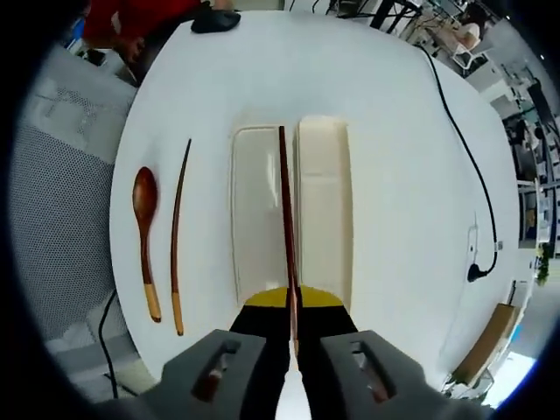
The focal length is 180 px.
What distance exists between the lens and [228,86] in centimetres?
19.2

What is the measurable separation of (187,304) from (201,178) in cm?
14.3

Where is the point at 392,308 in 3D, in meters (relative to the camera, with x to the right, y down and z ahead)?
(0.136, 0.135, 0.188)

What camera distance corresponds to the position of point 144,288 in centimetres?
15.3

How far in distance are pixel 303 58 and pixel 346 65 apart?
2.63 inches

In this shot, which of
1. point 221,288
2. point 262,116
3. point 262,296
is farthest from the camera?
point 262,116

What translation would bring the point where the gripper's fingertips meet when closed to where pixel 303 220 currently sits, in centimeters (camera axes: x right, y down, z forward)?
(0.2, -4.0, 5.2)

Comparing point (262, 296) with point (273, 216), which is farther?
point (273, 216)

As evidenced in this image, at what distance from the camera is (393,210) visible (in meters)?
0.198

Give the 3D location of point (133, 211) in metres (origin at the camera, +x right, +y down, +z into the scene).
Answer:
(-0.190, 0.007, 0.166)

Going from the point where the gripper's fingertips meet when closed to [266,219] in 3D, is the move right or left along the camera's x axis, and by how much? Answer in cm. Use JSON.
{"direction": "left", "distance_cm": 3.4}

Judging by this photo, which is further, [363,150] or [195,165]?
[363,150]

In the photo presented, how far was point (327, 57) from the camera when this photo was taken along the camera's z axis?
0.212 meters

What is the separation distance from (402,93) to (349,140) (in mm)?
161

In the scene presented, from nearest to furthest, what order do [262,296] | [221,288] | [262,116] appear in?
[262,296] < [221,288] < [262,116]

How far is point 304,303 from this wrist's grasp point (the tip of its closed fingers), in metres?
0.039

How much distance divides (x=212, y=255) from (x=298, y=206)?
102mm

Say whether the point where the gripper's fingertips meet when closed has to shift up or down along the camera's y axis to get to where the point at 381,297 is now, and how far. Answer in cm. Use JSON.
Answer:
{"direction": "down", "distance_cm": 5.8}

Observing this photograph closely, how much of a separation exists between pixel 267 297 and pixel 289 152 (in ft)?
0.472

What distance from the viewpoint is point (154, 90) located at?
0.182m

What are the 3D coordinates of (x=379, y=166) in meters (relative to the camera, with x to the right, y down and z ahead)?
(0.108, -0.047, 0.201)

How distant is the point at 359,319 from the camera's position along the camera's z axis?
0.599 feet

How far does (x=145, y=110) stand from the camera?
178mm

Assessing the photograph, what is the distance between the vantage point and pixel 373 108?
209 millimetres

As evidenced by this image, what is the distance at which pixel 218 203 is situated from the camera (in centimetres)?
17.9

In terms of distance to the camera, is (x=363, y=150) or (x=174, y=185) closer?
(x=174, y=185)

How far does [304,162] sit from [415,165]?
16.0 cm
